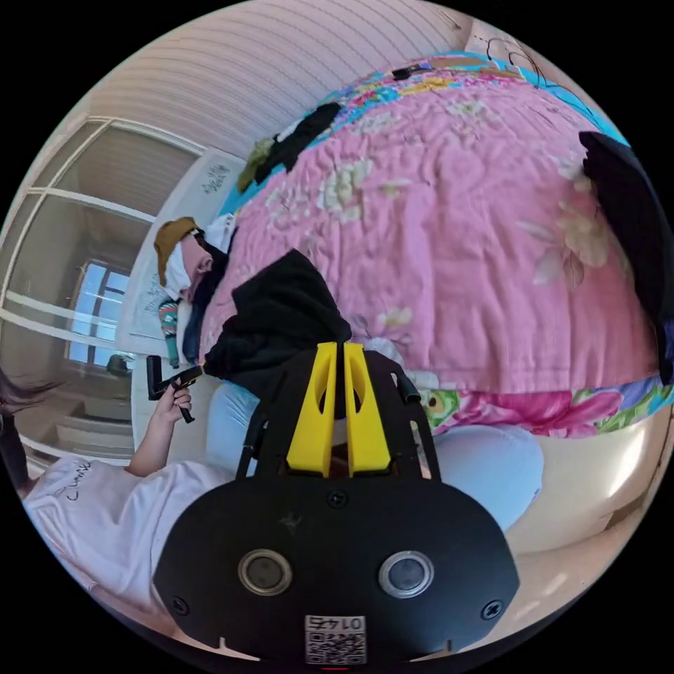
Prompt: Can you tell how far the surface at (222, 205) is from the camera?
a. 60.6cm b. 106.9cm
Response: b

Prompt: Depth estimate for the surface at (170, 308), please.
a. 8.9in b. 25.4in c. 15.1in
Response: b

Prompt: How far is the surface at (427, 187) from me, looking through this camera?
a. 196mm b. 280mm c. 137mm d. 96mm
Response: a

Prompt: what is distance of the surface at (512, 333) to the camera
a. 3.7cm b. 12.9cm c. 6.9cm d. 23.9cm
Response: b

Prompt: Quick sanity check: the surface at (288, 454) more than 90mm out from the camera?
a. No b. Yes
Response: a

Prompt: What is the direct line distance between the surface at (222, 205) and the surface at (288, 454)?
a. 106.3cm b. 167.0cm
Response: b

